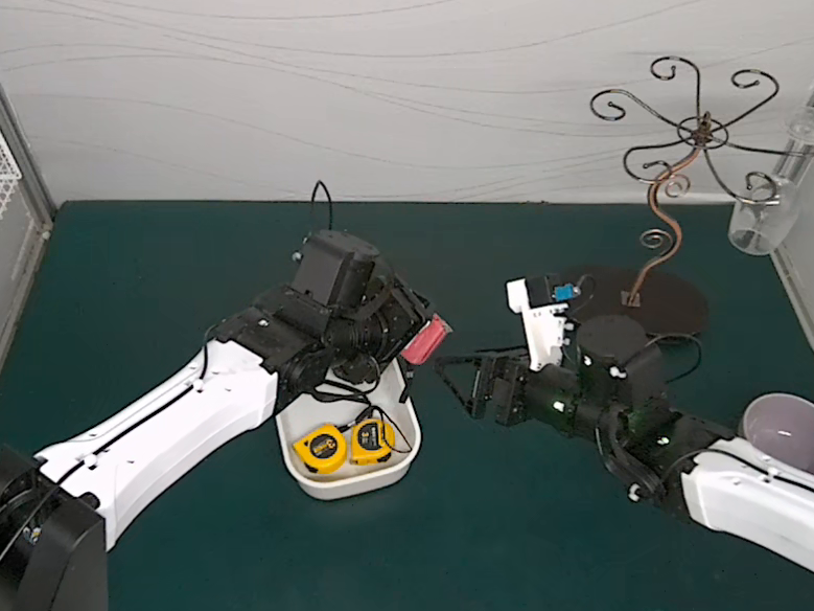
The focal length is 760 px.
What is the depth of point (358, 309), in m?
0.67
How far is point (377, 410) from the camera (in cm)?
96.5
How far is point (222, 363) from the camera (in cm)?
57.8
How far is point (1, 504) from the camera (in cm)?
45.0
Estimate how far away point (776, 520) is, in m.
0.54
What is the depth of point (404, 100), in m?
1.13
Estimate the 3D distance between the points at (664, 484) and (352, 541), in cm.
40.4
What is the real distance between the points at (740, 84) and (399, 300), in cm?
50.5
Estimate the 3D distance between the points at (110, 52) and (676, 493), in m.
0.88
